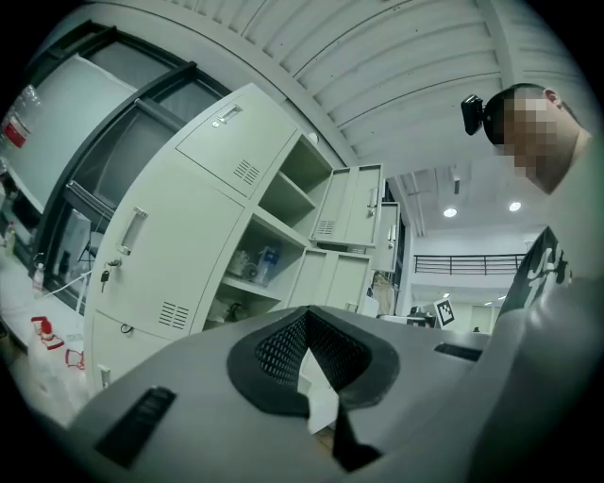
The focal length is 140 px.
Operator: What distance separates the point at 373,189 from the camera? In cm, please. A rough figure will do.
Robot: around 53 centimeters
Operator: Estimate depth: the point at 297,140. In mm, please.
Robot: around 603 millimeters
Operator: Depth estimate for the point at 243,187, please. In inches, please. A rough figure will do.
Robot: around 16 inches
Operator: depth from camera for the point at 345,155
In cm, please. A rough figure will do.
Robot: around 151 centimeters
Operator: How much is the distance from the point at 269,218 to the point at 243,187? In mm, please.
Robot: around 129 millimeters
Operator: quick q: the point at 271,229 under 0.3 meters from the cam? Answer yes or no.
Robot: no
